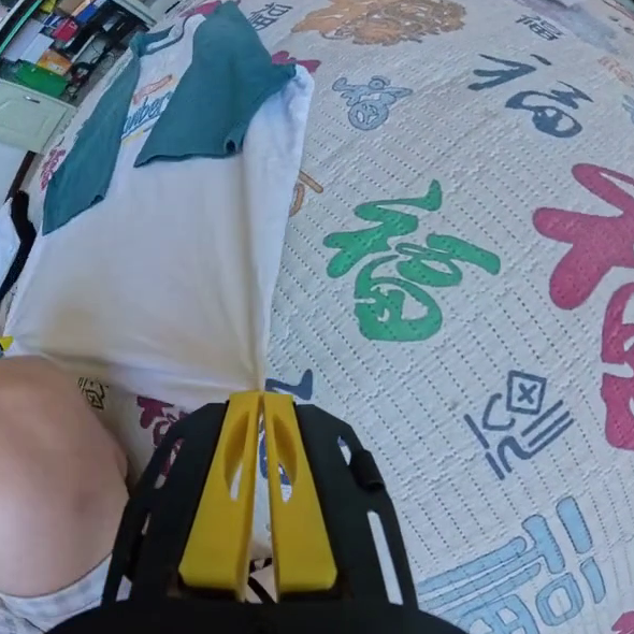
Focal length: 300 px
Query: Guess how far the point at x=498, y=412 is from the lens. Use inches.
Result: 6.5 in.
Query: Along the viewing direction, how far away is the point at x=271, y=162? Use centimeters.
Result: 24.3 cm.
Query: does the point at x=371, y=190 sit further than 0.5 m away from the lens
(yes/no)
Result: No.
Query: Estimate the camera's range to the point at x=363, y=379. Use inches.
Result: 7.6 in.
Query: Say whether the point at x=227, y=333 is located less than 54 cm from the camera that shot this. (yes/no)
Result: Yes.
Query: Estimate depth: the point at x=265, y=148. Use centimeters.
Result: 24.8 cm.
